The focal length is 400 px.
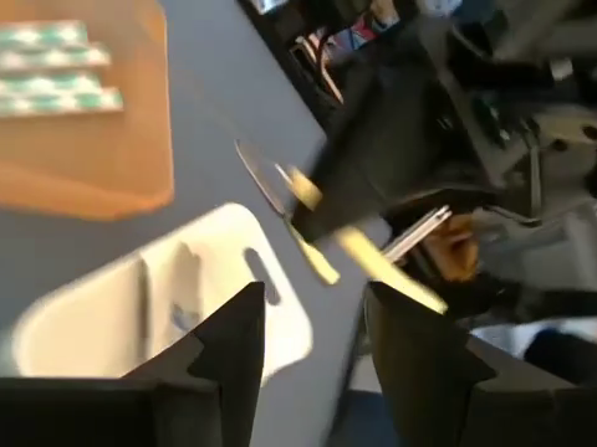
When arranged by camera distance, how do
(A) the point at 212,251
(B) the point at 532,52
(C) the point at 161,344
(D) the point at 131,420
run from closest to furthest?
(D) the point at 131,420, (B) the point at 532,52, (C) the point at 161,344, (A) the point at 212,251

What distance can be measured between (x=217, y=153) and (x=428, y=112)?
12.36 inches

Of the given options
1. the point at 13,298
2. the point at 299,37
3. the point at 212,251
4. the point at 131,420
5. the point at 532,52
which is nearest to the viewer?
the point at 131,420

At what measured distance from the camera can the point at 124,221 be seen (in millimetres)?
328

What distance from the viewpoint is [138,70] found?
34.2cm

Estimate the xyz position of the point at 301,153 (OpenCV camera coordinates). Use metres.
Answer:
(0.003, -0.099, 0.572)

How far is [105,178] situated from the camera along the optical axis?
0.321m

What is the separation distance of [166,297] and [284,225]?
0.202m

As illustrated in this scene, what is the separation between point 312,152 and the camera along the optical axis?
0.598 meters

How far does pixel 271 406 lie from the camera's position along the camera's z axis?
398 mm

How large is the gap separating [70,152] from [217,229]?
12.9 centimetres

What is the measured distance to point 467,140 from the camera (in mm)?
157

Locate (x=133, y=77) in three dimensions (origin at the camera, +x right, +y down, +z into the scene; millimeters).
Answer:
(-144, -128, 344)

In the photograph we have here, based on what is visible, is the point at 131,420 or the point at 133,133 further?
the point at 133,133

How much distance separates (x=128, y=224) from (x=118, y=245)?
0.021 metres

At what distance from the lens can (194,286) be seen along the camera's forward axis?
34.7 cm

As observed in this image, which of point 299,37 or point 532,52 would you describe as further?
point 299,37

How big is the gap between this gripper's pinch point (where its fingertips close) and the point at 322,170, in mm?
78

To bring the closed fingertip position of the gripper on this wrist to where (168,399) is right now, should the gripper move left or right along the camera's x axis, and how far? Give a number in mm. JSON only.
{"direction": "left", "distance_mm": 16}

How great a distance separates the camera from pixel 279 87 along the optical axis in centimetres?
57.7

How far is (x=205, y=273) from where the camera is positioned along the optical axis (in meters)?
0.370

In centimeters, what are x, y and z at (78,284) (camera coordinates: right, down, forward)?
(-16.0, 4.5, 28.3)

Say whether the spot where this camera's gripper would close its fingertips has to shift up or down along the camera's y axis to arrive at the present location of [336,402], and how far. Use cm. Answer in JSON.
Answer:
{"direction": "down", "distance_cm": 19.5}

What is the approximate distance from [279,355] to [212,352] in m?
0.289

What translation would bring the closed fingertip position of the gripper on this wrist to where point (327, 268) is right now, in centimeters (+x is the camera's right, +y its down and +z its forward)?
(3.2, 3.8, 41.0)

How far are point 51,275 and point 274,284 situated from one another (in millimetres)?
173

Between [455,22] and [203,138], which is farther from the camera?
[203,138]
